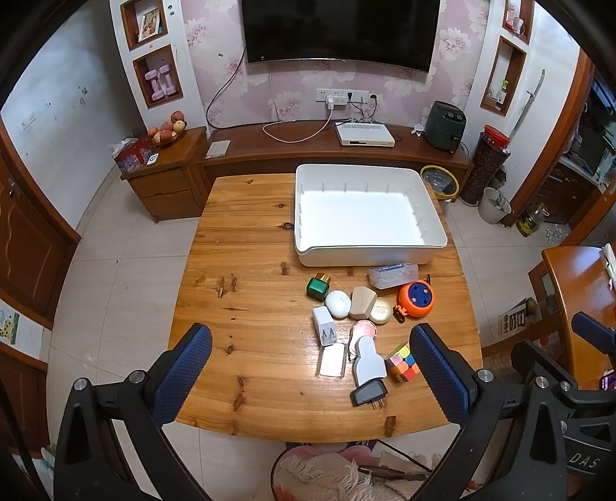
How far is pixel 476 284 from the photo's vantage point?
3.787ft

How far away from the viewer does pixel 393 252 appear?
434 millimetres

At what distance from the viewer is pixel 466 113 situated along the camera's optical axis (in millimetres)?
1132

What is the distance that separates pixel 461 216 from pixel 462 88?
946mm

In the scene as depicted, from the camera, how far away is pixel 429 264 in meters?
0.491

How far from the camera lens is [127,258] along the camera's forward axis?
4.136 feet

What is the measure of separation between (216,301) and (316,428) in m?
0.309

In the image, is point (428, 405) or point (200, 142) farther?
point (200, 142)

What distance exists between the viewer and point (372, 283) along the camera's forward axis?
443 mm

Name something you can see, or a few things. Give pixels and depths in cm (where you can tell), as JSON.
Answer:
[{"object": "white tray", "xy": [369, 252], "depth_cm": 43.3}, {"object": "white charger", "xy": [325, 324], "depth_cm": 36.1}, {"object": "green bottle", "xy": [318, 287], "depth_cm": 42.6}, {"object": "colour cube", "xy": [402, 362], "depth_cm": 33.6}, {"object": "clear case", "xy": [392, 274]}, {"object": "black plug", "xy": [368, 392], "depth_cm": 33.8}]

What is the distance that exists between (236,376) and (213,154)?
1.244 metres

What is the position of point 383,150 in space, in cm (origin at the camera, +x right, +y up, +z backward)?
(42.1, 61.0, -119.8)

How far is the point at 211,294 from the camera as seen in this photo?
0.456m

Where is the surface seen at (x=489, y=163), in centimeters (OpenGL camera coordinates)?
(119.0, 62.5, -113.4)

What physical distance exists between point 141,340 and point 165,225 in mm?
785

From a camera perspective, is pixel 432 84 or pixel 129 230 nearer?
pixel 432 84

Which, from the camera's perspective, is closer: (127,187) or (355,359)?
(355,359)

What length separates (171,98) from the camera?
1.025 meters
